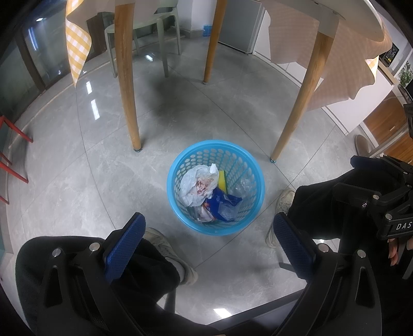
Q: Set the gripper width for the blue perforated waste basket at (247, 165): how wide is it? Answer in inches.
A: 10.4 inches.
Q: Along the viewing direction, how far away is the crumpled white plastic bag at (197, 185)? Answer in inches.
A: 19.4 inches.
